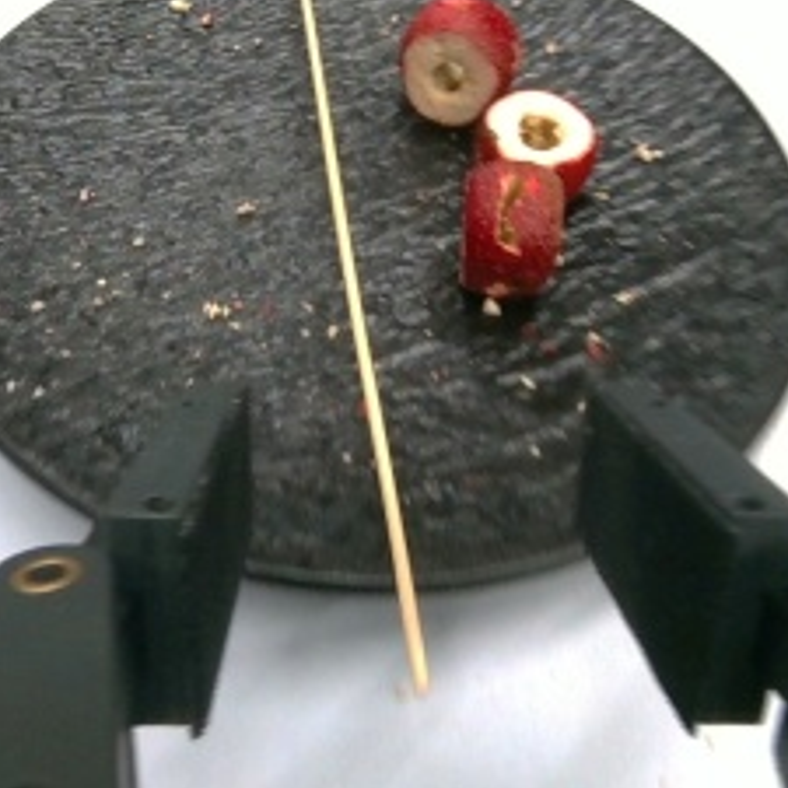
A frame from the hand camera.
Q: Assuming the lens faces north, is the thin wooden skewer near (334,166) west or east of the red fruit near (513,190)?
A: west
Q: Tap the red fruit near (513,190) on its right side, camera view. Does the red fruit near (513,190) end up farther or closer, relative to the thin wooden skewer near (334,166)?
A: closer
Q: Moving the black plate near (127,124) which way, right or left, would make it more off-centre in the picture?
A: left
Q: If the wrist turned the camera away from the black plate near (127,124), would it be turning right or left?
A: right
